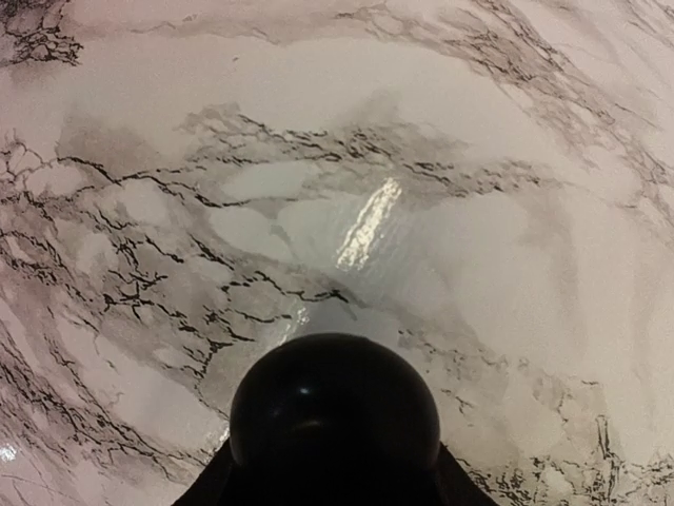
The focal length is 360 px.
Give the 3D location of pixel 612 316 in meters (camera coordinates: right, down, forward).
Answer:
(0.102, 0.024, 0.101)

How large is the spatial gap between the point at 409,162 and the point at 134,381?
11.4 centimetres

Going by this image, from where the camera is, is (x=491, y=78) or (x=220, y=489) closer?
(x=220, y=489)

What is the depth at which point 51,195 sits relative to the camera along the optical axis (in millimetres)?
112

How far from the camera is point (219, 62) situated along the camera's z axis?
0.379 feet

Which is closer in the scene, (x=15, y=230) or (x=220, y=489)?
(x=220, y=489)

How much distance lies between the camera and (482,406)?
9.9 cm

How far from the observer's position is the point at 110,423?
10.1 cm

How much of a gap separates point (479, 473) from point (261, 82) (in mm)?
150

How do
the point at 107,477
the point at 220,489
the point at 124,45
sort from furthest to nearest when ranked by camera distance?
the point at 124,45 → the point at 107,477 → the point at 220,489

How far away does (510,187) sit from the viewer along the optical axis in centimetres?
10.7

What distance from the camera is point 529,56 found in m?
0.11

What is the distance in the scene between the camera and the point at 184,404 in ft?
0.33

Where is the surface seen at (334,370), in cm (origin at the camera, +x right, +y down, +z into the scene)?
(0.1, 2.1, 6.2)

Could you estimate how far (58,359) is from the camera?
10.4cm

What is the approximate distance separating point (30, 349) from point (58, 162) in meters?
0.07

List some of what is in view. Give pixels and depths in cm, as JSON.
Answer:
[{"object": "black rounded pebble-like case", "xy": [334, 416], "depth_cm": 5.8}]

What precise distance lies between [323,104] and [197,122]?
1.70 inches
